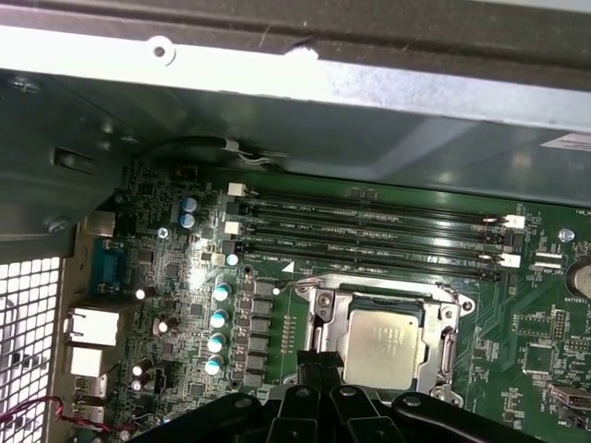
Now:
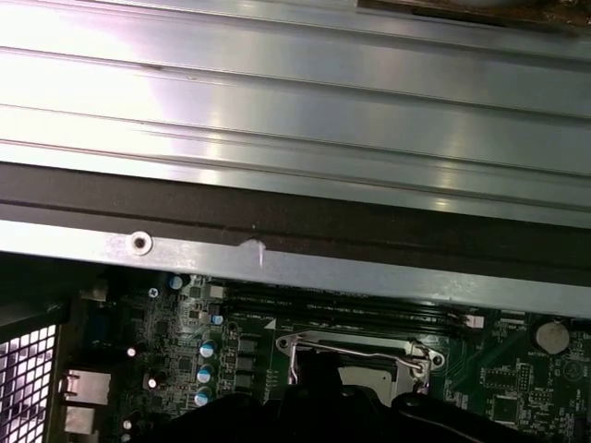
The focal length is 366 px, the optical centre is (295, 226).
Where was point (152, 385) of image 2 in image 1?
[163, 329]
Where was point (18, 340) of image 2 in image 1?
[19, 265]
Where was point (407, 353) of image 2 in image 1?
[435, 297]
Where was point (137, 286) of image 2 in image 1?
[145, 226]
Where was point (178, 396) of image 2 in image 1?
[190, 343]
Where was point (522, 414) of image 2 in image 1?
[556, 364]
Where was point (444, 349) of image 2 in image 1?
[474, 294]
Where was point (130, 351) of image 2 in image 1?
[139, 293]
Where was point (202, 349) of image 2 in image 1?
[216, 292]
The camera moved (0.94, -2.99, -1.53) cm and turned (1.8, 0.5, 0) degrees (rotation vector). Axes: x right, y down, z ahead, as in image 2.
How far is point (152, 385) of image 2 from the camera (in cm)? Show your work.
Match in image 1: (163, 329)
Lens distortion: small
Corrected for the turn = (163, 329) rotated by (-1.8, -0.5, 0) degrees = (158, 342)
Parallax in y = 342 - 385 = -43 px
Pixels from centre = 342 - 226 = 116 px
Depth = (focal length * move down - pixels from centre * move ahead) / parallax = (366 * (-2.99) - 116 * (-1.53)) / (-43) = (-1094.34 - (-177.48)) / (-43) = -916.86 / (-43) = 21.3 cm
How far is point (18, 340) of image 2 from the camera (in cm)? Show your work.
Match in image 1: (19, 265)
Lens distortion: small
Corrected for the turn = (19, 265) rotated by (-1.8, -0.5, 0) degrees = (13, 277)
Parallax in y = 277 - 340 = -63 px
Pixels from centre = 277 - 226 = 51 px
Depth = (focal length * move down - pixels from centre * move ahead) / parallax = (366 * (-2.99) - 51 * (-1.53)) / (-63) = (-1094.34 - (-78.03)) / (-63) = -1016.31 / (-63) = 16.1 cm
